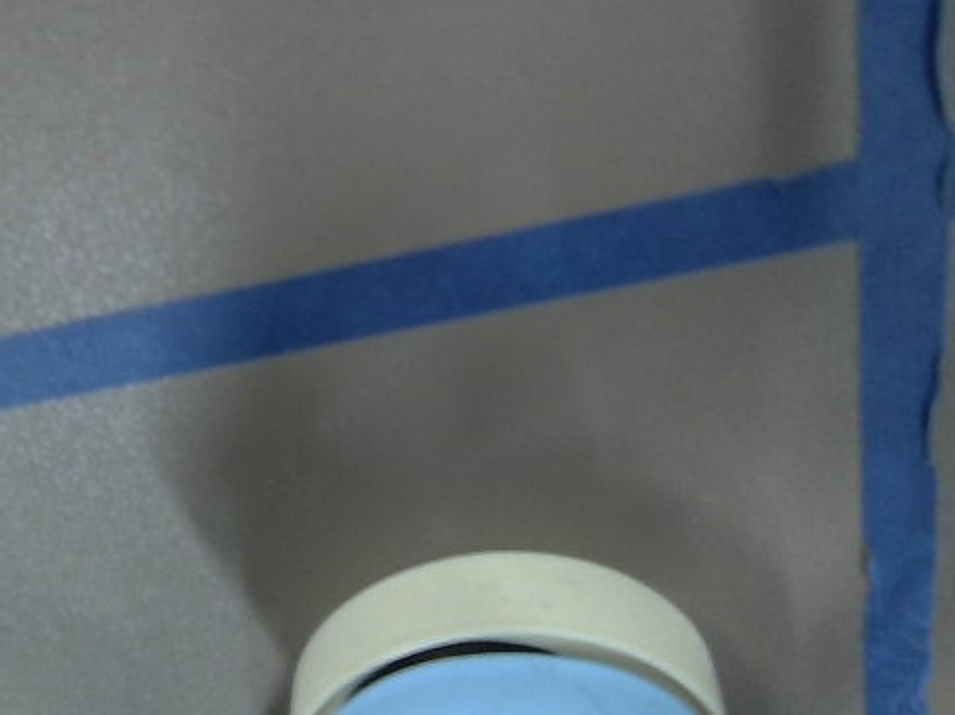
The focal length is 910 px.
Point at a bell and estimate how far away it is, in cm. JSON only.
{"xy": [505, 698], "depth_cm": 11.0}
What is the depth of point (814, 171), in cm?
11.5
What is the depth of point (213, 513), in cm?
14.3
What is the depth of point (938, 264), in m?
0.122
